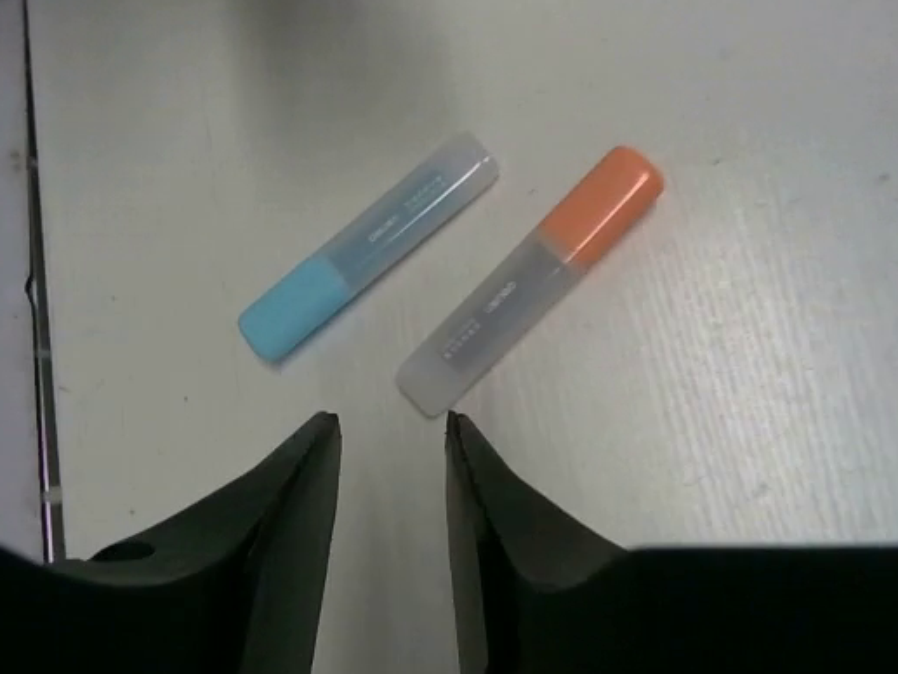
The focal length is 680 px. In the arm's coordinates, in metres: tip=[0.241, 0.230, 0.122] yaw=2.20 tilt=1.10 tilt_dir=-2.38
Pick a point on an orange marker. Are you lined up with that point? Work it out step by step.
Orange marker: pixel (619, 191)
Going straight down, the gripper lands at: (475, 453)
Error right in the picture ~ 0.055 m
Error up in the picture ~ 0.089 m
Picture right, in the arm's axes = (cos(yaw), sin(yaw)) = (cos(2.20), sin(2.20)) = (-0.589, 0.808)
Picture up, in the arm's axes = (-sin(yaw), cos(yaw)) = (-0.808, -0.589)
Move = error right * picture right + error up * picture up = 0.055 * (-0.589, 0.808) + 0.089 * (-0.808, -0.589) = (-0.104, -0.008) m
Goal = tip + move = (0.241, 0.230) + (-0.104, -0.008) = (0.137, 0.222) m
Length of the move = sqrt((-0.104)**2 + (-0.008)**2) = 0.104 m
Lined up (within 0.02 m)? 0.104 >= 0.02, so no
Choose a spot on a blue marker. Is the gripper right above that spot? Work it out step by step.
Blue marker: pixel (303, 301)
Going straight down, the gripper lands at: (475, 453)
Error right in the picture ~ -0.063 m
Error up in the picture ~ 0.057 m
Picture right, in the arm's axes = (cos(yaw), sin(yaw)) = (cos(2.20), sin(2.20)) = (-0.589, 0.808)
Picture up, in the arm's axes = (-sin(yaw), cos(yaw)) = (-0.808, -0.589)
Move = error right * picture right + error up * picture up = -0.063 * (-0.589, 0.808) + 0.057 * (-0.808, -0.589) = (-0.009, -0.084) m
Goal = tip + move = (0.241, 0.230) + (-0.009, -0.084) = (0.232, 0.146) m
Length of the move = sqrt((-0.009)**2 + (-0.084)**2) = 0.084 m
Lined up (within 0.02 m)? 0.084 >= 0.02, so no
